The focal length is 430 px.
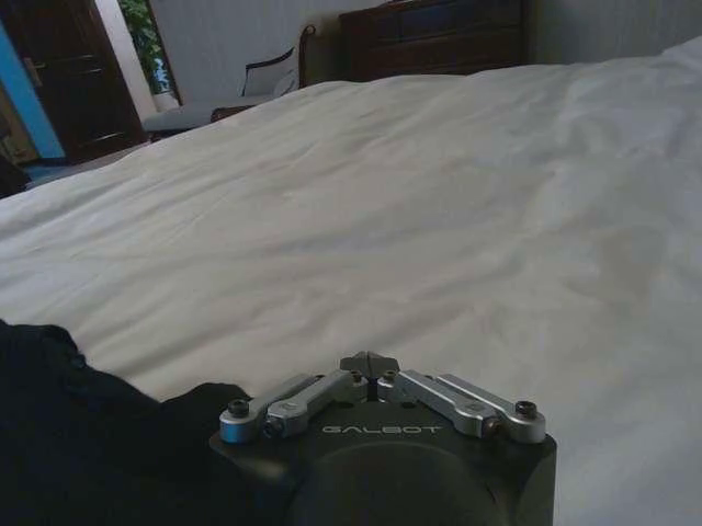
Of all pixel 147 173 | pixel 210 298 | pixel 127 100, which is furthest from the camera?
pixel 127 100

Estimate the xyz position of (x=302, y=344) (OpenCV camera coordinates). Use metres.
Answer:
(-0.031, 0.055, 0.301)

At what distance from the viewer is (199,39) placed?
377.7 cm

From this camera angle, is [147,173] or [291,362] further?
[147,173]

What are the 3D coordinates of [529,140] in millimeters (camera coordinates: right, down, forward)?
(243, -167, 572)

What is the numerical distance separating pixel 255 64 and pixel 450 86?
2.991m

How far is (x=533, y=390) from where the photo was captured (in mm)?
228

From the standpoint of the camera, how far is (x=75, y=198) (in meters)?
0.685

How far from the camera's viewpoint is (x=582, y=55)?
8.818 feet

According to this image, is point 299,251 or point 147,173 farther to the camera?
point 147,173

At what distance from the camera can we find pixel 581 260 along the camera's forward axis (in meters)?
0.331

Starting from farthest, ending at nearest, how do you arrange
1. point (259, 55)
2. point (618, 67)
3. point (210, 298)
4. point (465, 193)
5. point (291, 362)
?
point (259, 55), point (618, 67), point (465, 193), point (210, 298), point (291, 362)

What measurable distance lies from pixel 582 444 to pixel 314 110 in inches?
41.79

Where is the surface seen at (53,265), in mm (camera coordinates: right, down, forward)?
(-323, 0, 470)

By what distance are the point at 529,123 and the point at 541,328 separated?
1.631 feet

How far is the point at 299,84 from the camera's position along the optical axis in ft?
9.275

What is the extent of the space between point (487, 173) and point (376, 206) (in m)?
0.144

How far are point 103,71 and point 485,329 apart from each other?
203.08 inches

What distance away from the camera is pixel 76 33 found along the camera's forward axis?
13.288ft

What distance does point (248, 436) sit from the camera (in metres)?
0.123

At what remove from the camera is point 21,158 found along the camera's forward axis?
402.0 centimetres

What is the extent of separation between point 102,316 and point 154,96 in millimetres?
5468

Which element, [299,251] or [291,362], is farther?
[299,251]
